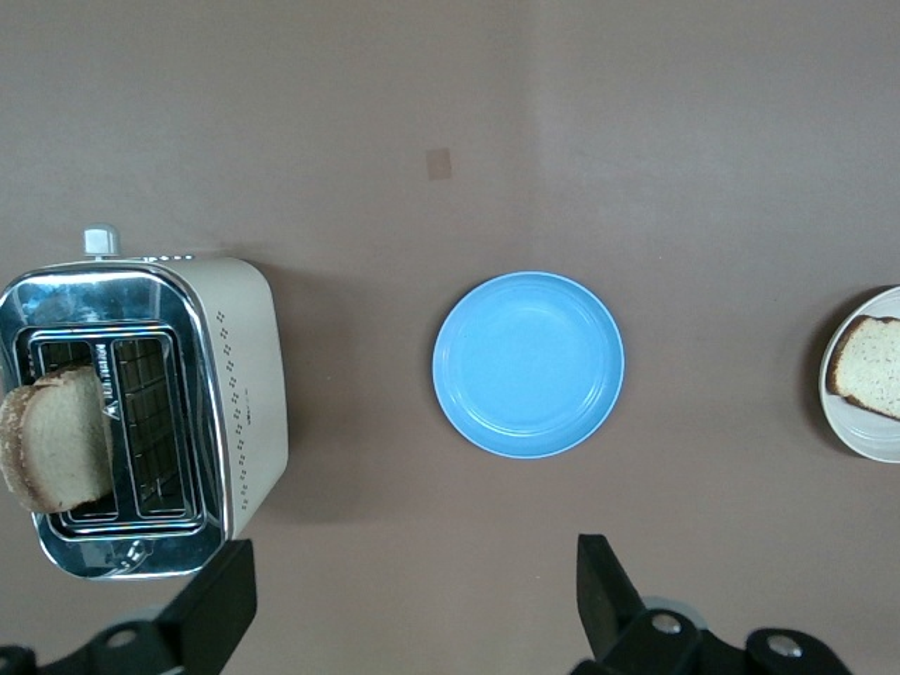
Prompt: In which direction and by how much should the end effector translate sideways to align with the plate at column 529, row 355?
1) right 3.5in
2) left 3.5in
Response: 1

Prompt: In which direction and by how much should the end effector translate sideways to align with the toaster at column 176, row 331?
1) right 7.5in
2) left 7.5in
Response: 2

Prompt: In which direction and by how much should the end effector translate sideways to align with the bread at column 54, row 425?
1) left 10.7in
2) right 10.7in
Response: 1

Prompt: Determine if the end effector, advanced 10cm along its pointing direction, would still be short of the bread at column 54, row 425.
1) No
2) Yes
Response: 2

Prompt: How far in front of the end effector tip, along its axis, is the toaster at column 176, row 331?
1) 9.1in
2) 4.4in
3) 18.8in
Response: 1

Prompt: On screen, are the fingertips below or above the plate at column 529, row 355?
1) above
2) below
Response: 2

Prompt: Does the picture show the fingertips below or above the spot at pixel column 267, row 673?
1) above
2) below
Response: 1

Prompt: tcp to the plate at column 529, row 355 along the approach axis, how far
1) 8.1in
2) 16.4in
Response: 2

